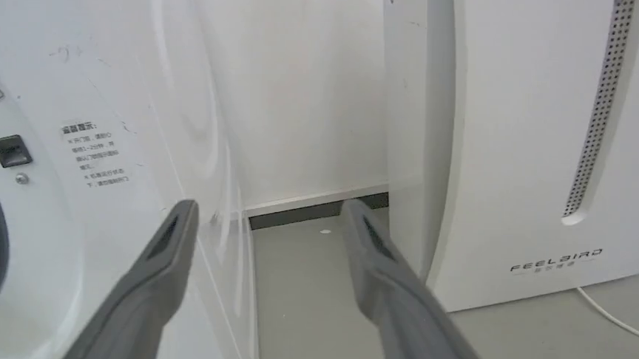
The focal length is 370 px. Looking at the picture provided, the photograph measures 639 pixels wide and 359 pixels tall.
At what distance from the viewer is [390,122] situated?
63.4cm

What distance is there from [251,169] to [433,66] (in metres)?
0.49

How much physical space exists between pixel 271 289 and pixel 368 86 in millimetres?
467

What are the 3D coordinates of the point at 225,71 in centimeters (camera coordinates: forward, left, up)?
(71.8, 18.7, 21.8)

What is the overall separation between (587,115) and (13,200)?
595 mm

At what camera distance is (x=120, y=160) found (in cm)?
22.9

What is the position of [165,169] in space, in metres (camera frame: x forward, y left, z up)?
(0.268, 0.119, 0.008)

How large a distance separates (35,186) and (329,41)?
0.61m

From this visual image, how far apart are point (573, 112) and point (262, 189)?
59.7 centimetres

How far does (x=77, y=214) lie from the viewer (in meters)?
0.24

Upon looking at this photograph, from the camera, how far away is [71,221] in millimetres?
262

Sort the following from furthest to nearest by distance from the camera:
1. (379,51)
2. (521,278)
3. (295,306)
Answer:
(379,51), (295,306), (521,278)

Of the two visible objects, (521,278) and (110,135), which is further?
(521,278)

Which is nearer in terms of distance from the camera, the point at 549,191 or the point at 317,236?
the point at 549,191

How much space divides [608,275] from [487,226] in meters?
0.29

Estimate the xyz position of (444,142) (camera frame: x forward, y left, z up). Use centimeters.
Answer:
(50.2, -15.9, 4.8)

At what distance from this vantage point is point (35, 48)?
0.615 ft

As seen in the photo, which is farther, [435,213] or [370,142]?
[370,142]

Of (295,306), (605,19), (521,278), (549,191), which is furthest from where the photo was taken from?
(295,306)

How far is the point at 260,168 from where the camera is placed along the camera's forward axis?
32.91 inches

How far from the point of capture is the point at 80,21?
18.8 centimetres

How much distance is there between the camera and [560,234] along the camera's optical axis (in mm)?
566

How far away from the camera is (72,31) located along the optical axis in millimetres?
189
